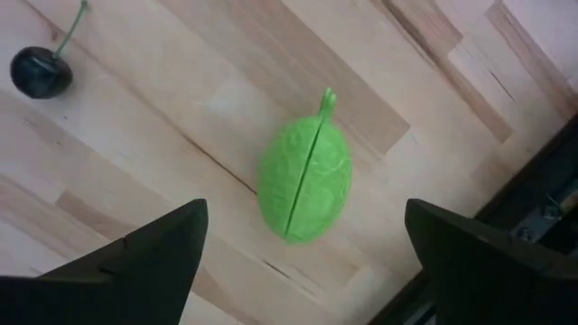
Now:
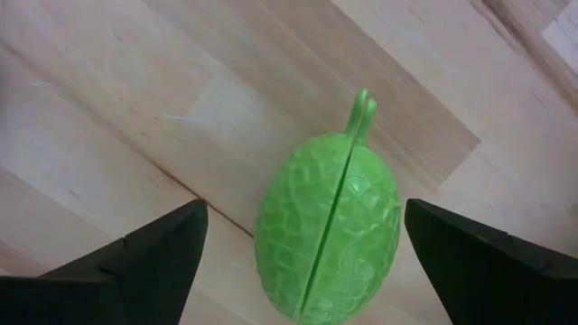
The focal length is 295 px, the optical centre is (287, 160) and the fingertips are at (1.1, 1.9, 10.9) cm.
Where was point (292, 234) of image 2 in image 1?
[283, 174]
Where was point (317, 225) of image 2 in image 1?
[298, 168]
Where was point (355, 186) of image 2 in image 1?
[322, 144]
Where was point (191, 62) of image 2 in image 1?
[214, 66]
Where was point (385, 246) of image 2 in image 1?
[341, 183]
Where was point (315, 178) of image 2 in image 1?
[298, 139]
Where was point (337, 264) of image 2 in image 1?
[310, 192]
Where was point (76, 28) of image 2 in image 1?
[136, 38]
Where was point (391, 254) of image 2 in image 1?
[345, 190]
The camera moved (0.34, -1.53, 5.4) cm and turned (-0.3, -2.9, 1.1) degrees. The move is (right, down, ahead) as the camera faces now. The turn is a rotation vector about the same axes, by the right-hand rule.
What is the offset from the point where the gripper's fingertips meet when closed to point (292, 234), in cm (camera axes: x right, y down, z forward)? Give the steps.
In image 1: (283, 174)
Lens distortion: small
Without the rotation = (283, 174) rotated by (0.3, 2.9, -1.1) degrees = (298, 172)
Shift in y = 172 - 234 = -62 px
Pixels from centre = 172 - 160 = 12 px
Depth = (focal length * move down - pixels from centre * move ahead) / shift = (295 * (-1.53) - 12 * 5.4) / (-62) = (-451.35 - 64.8) / (-62) = -516.15 / (-62) = 8.3 cm
Right of the camera = (x - centre x) * depth / focal length = (292 - 287) * 8.3 / 295 = 0.1 cm
Down from the camera = (y - centre y) * depth / focal length = (234 - 160) * 8.3 / 295 = 2.1 cm
Offset = (right, down, depth) - fingertips = (0.1, 2.1, 8.3) - (1.1, 1.9, 10.9) = (-1.0, 0.2, -2.6) cm
If I closed now, would that point be between the fingertips? maybe
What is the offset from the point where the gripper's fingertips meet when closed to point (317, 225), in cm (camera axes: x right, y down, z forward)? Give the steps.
In image 1: (298, 168)
Lens distortion: small
Without the rotation = (298, 168) rotated by (0.3, 2.9, -1.1) degrees = (313, 166)
Shift in y = 166 - 225 = -59 px
Pixels from centre = 166 - 160 = 6 px
Depth = (focal length * move down - pixels from centre * move ahead) / shift = (295 * (-1.53) - 6 * 5.4) / (-59) = (-451.35 - 32.4) / (-59) = -483.75 / (-59) = 8.2 cm
Right of the camera = (x - centre x) * depth / focal length = (317 - 287) * 8.2 / 295 = 0.8 cm
Down from the camera = (y - centre y) * depth / focal length = (225 - 160) * 8.2 / 295 = 1.8 cm
Offset = (right, down, depth) - fingertips = (0.8, 1.8, 8.2) - (1.1, 1.9, 10.9) = (-0.3, -0.1, -2.7) cm
If I closed now, would that point be between the fingertips? maybe
